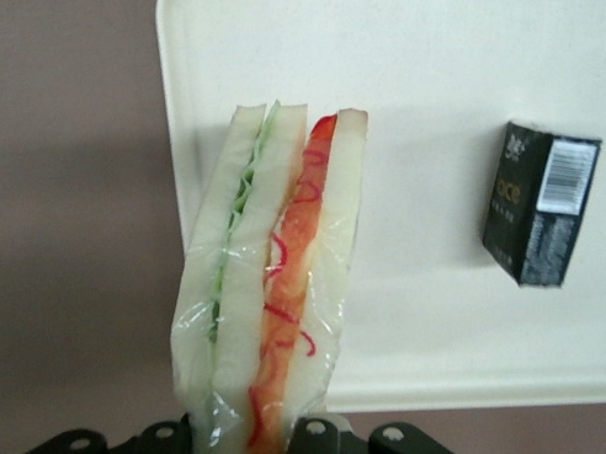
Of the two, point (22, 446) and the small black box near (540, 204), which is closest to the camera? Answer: Pretty sure it's the small black box near (540, 204).
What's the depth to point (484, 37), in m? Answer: About 0.242 meters from the camera.
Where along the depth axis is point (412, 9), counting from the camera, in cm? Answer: The depth is 23.8 centimeters.
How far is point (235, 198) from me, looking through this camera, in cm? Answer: Estimated at 15.5 centimeters.
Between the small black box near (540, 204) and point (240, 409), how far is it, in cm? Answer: 16.7 centimeters or so.
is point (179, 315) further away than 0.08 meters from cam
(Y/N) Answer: Y.
